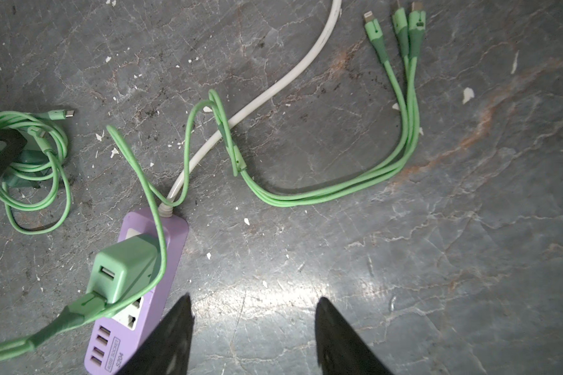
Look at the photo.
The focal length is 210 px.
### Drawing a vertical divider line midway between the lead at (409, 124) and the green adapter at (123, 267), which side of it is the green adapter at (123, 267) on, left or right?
left

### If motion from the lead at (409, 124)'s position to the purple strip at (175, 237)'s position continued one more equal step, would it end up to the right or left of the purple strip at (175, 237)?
left

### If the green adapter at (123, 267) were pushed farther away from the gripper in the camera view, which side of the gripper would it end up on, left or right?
left

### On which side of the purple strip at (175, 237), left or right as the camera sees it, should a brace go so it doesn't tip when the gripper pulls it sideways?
right

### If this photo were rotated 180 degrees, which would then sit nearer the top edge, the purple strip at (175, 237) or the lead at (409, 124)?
the purple strip

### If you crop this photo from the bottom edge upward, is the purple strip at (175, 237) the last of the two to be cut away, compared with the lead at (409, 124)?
no

